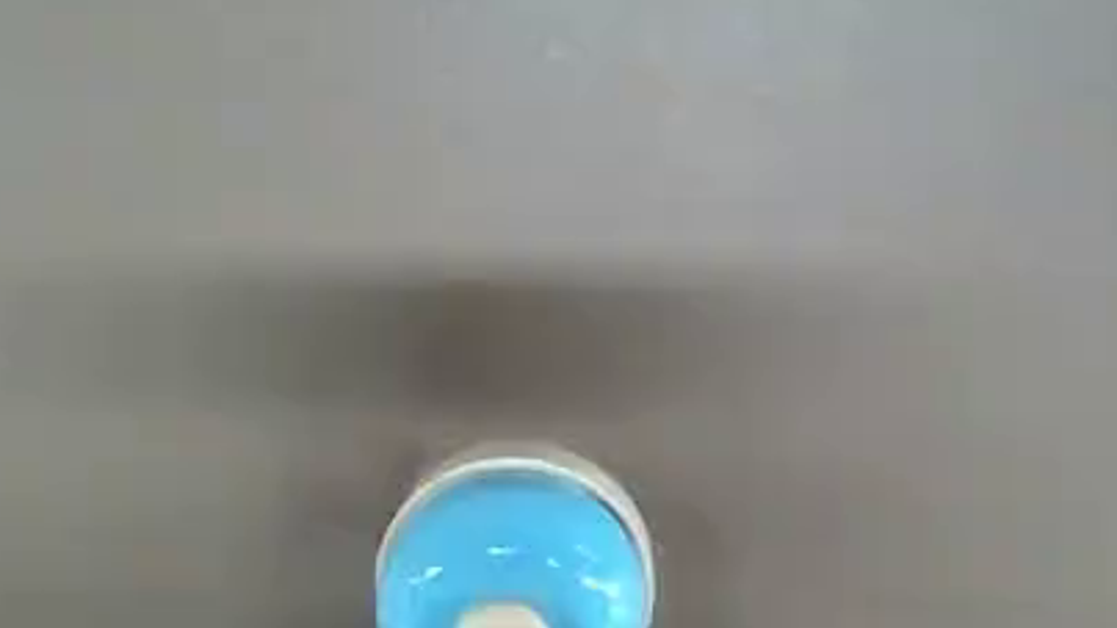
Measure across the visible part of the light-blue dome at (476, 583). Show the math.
Physical size ≈ 6.0 cm
Edges: (377, 583), (656, 583)
Apparent size = 656 - 377 = 279 px
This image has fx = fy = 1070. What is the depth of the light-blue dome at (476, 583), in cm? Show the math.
Depth = focal length * physical size / apparent size = 1070 * 6.0 / 279 = 23.0 cm
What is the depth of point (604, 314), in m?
0.24
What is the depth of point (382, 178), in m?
0.23
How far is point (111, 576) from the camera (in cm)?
24.8
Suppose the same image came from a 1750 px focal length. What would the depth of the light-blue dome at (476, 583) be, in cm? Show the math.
Depth = focal length * physical size / apparent size = 1750 * 6.0 / 279 = 37.6 cm
